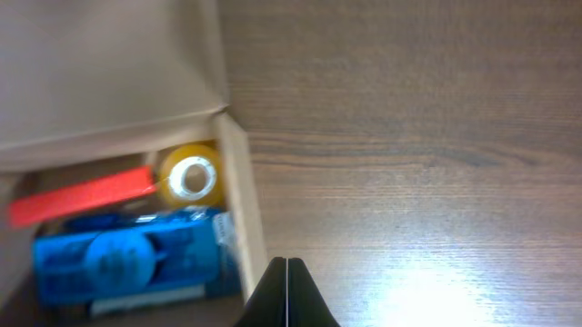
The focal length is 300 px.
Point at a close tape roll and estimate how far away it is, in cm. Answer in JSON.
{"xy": [191, 171], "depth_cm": 24.5}
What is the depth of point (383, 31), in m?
0.265
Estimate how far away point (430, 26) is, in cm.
26.6
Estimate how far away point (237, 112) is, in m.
0.261
